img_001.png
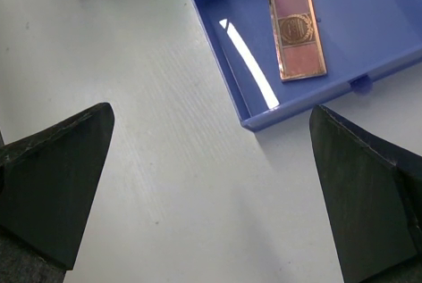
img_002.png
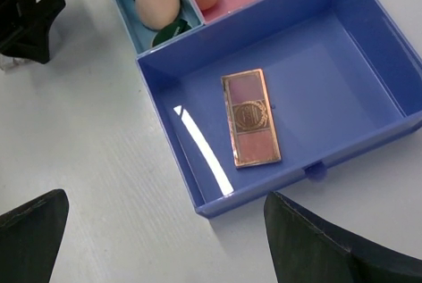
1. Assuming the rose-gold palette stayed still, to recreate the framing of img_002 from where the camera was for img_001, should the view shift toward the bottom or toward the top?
toward the top
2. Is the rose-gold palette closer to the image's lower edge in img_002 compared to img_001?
yes
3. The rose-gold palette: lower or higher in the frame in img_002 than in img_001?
lower
